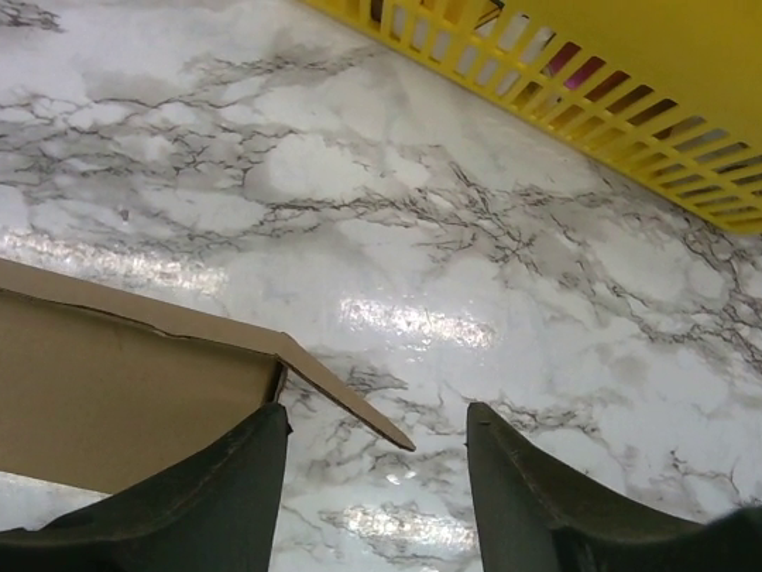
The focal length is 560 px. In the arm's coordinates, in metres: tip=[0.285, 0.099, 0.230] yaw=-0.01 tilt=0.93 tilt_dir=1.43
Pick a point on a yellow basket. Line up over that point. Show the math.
Yellow basket: pixel (711, 102)
Spot straight below the gripper: (330, 390)
Gap right in the picture ≈ 0.183 m
Gap up in the picture ≈ 0.144 m
Picture right, in the arm's axes = (cos(yaw), sin(yaw)) = (cos(-0.01), sin(-0.01)) = (1.000, -0.010)
Picture up, in the arm's axes = (-sin(yaw), cos(yaw)) = (0.010, 1.000)
Move = gap right * picture right + gap up * picture up = 0.183 * (1.000, -0.010) + 0.144 * (0.010, 1.000) = (0.184, 0.142) m
New position = tip + move = (0.285, 0.099) + (0.184, 0.142) = (0.469, 0.241) m
Length of the move = sqrt(0.184^2 + 0.142^2) = 0.232 m
Lined up to begin with (within 0.02 m)? 0.232 >= 0.02, so no
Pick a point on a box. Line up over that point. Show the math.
Box: pixel (85, 384)
Spot straight below the gripper: (330, 390)
Gap right in the picture ≈ -0.086 m
Gap up in the picture ≈ 0.009 m
Picture right, in the arm's axes = (cos(yaw), sin(yaw)) = (cos(-0.01), sin(-0.01)) = (1.000, -0.010)
Picture up, in the arm's axes = (-sin(yaw), cos(yaw)) = (0.010, 1.000)
Move = gap right * picture right + gap up * picture up = -0.086 * (1.000, -0.010) + 0.009 * (0.010, 1.000) = (-0.086, 0.010) m
New position = tip + move = (0.285, 0.099) + (-0.086, 0.010) = (0.199, 0.109) m
Length of the move = sqrt((-0.086)^2 + 0.010^2) = 0.087 m
Lined up to begin with (within 0.02 m)? 0.087 >= 0.02, so no
